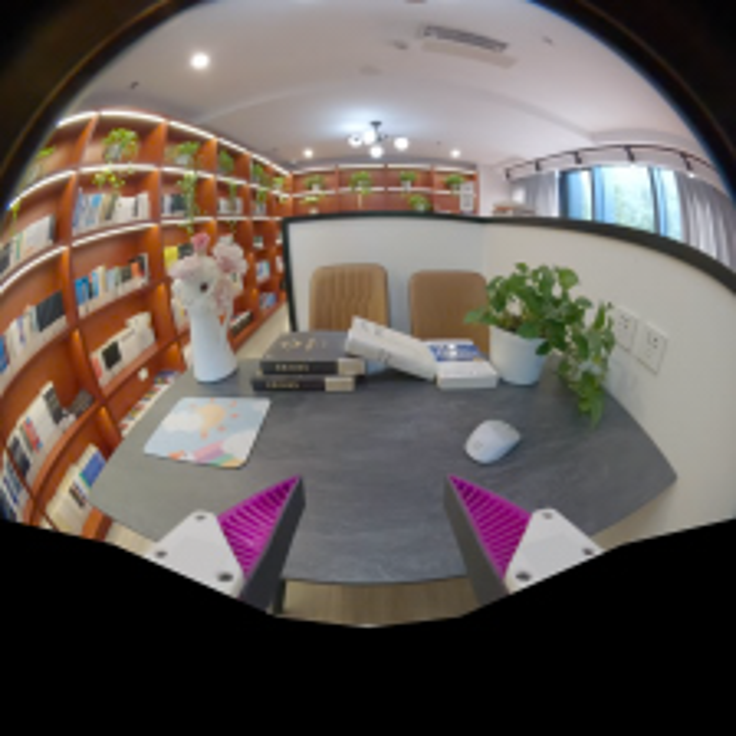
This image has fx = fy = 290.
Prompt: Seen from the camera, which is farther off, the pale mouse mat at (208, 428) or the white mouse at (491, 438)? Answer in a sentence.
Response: From the camera's viewpoint, the farther of the pale mouse mat at (208, 428) and the white mouse at (491, 438) is the pale mouse mat.

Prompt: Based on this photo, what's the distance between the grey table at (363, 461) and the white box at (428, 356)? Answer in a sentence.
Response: As the crow flies, the grey table at (363, 461) to the white box at (428, 356) is 33.3cm.

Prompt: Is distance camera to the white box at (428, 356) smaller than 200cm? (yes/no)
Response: Yes

